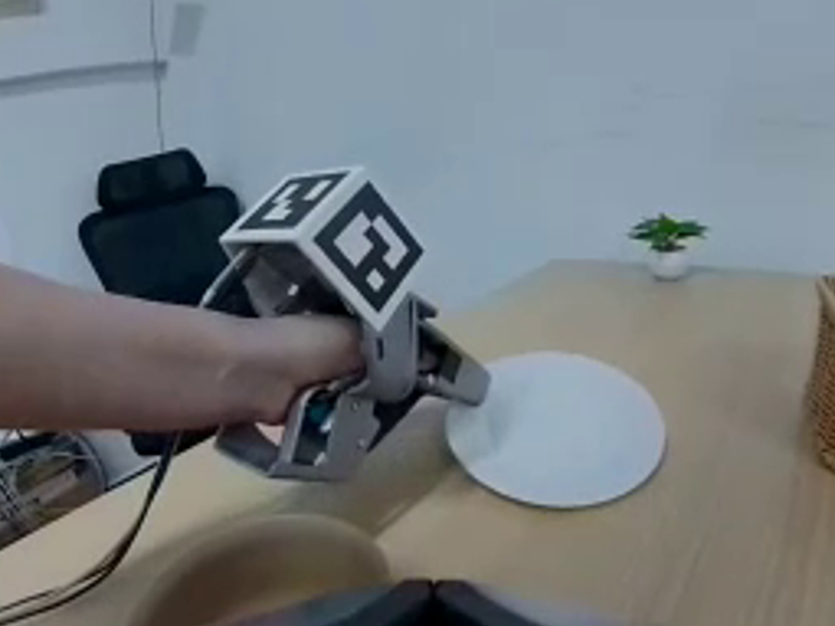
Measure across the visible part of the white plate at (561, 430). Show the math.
Physical size ≈ 15.5 cm
Edges: (446, 430), (663, 430)
Size in the image = 663 - 446 = 217 px
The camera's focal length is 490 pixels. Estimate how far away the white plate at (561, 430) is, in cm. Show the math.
Distance = focal length × physical size / size in the image = 490 × 15.5 / 217 = 35.0 cm
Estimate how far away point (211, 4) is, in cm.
133.6
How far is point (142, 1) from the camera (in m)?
1.365
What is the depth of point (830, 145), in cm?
57.5
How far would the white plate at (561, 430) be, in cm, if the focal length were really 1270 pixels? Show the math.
Distance = focal length × physical size / size in the image = 1270 × 15.5 / 217 = 90.7 cm
